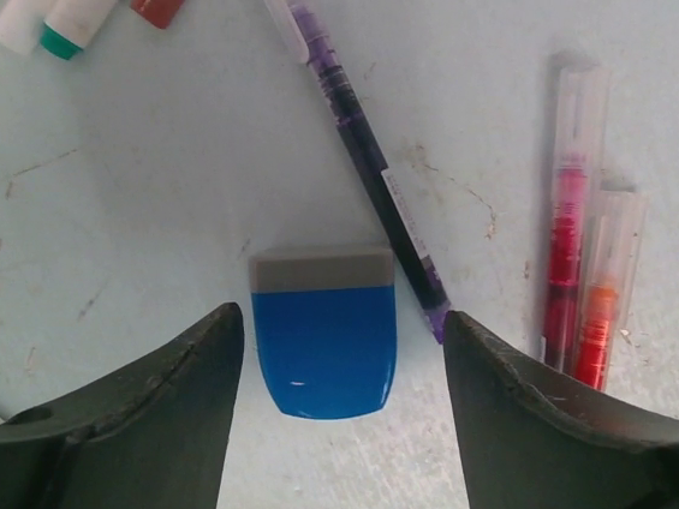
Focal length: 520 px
Please say if the purple pen is on the left or right of the tool. left
How far in front of the end effector tip, along its axis, is the purple pen? 7 cm
